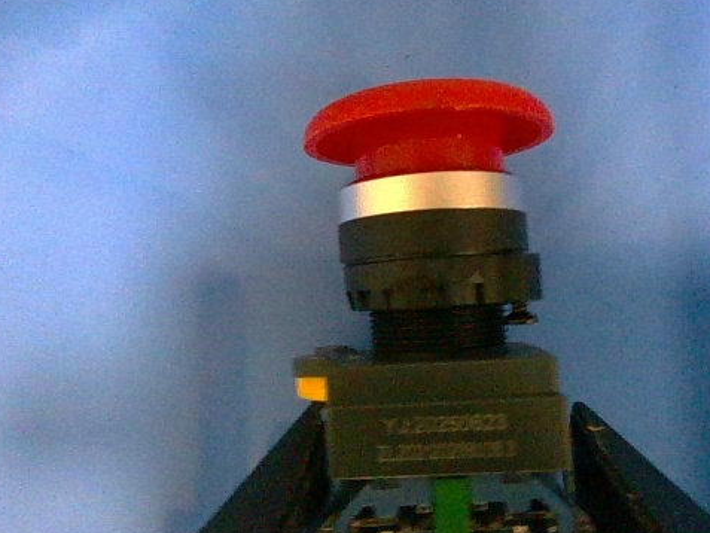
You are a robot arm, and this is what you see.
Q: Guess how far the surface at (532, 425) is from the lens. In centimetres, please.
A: approximately 7.3 centimetres
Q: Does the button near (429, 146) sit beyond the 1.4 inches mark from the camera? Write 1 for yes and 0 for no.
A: 1
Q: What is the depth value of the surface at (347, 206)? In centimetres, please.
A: approximately 8.6 centimetres
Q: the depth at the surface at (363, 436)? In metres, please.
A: approximately 0.075 metres
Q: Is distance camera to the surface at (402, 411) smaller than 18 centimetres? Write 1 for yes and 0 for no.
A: 1
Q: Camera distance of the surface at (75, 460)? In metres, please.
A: approximately 0.116 metres
